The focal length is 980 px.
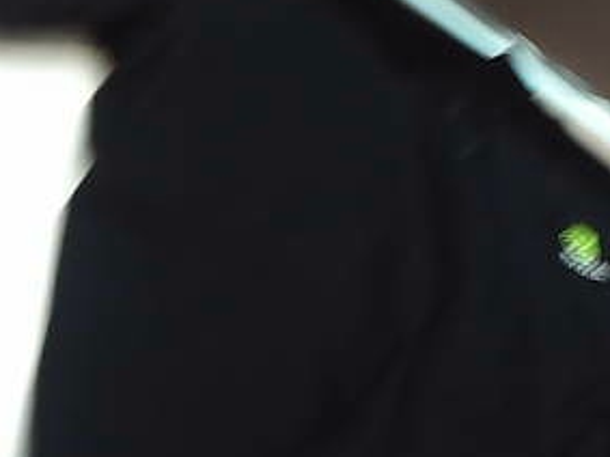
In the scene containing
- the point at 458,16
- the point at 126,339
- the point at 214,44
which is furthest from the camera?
the point at 458,16

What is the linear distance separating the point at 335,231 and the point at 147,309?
127mm

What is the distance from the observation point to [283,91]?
0.504m

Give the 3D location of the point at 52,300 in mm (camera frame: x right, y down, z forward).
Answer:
(-82, 23, 321)

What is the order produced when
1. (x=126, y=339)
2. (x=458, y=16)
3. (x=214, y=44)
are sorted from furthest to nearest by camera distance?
(x=458, y=16) > (x=214, y=44) > (x=126, y=339)

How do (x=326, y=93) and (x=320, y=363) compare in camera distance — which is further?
(x=326, y=93)

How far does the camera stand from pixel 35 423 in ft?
0.938

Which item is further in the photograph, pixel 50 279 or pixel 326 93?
pixel 326 93

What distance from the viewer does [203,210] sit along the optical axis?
39.5 cm

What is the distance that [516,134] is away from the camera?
2.208 ft

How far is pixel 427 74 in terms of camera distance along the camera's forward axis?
2.114 ft

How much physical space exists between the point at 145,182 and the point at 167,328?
7.0 cm

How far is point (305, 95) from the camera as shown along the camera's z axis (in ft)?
1.702

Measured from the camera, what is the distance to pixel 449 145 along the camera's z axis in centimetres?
59.4

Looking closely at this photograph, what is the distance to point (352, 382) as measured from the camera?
383mm

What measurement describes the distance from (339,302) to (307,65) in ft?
0.587

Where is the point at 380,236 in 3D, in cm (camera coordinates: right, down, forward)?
(3.6, 0.4, 47.1)

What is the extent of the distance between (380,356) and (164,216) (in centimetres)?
10.7

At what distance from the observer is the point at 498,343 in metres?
0.473

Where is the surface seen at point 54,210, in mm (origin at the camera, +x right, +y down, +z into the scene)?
(-89, -7, 350)

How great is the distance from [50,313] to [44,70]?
0.125 metres

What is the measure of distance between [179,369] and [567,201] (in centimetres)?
39.3
